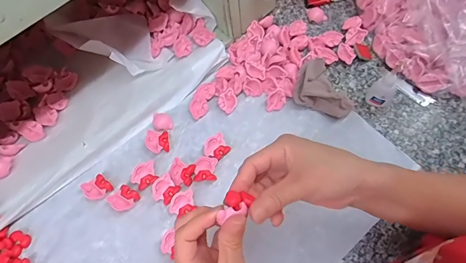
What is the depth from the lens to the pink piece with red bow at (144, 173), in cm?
47.7
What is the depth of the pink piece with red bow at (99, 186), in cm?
47.2
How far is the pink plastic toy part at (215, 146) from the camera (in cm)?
48.9
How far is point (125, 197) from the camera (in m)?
0.460
